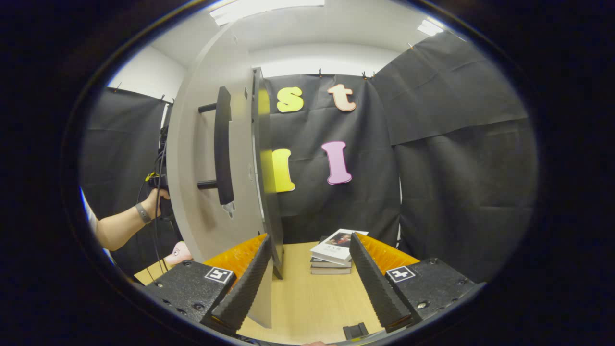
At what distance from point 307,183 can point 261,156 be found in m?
0.545

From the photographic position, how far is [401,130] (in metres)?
0.817

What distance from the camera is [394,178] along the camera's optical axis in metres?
0.946

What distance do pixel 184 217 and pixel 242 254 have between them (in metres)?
0.067

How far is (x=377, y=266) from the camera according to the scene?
0.080 m

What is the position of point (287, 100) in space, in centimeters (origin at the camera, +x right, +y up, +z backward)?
(-15.9, 63.5, -98.8)

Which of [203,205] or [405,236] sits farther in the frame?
[405,236]

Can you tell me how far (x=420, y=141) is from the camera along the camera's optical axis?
2.251 feet

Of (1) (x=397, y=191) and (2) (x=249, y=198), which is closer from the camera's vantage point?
(2) (x=249, y=198)

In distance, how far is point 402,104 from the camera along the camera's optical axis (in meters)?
0.738

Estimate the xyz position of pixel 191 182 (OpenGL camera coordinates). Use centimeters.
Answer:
(-11.7, -0.6, -12.2)

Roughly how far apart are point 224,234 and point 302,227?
2.860 ft

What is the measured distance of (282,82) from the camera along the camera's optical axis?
99.2 centimetres

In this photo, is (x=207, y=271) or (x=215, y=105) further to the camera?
(x=215, y=105)

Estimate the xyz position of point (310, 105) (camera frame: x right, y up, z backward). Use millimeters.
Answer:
(10, 576, -996)

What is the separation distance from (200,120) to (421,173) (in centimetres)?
99.3

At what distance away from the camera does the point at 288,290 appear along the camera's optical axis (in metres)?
0.469

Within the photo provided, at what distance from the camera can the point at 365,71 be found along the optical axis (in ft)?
3.225

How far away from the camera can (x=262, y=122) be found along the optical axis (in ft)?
1.765

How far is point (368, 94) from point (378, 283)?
4.126 ft

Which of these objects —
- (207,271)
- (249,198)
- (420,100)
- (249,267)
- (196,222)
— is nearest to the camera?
(207,271)

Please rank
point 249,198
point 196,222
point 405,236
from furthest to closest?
point 405,236
point 249,198
point 196,222

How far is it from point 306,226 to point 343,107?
0.967 metres
